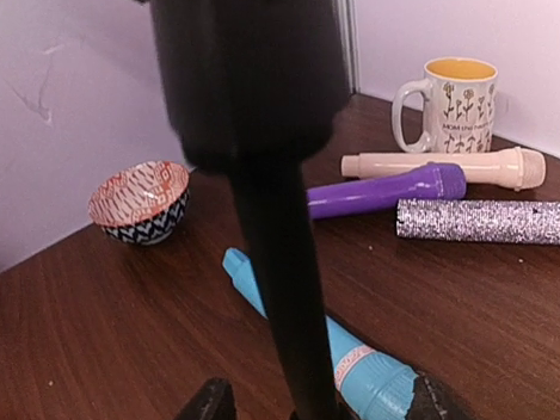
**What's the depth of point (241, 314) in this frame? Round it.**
The camera is 34 cm from point (241, 314).

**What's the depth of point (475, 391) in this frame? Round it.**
The camera is 24 cm from point (475, 391).

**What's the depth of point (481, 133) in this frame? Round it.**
The camera is 41 cm from point (481, 133).

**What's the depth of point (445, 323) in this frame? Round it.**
The camera is 29 cm from point (445, 323).

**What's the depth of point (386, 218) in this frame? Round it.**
The camera is 41 cm from point (386, 218).

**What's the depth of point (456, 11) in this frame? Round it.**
The camera is 49 cm from point (456, 11).

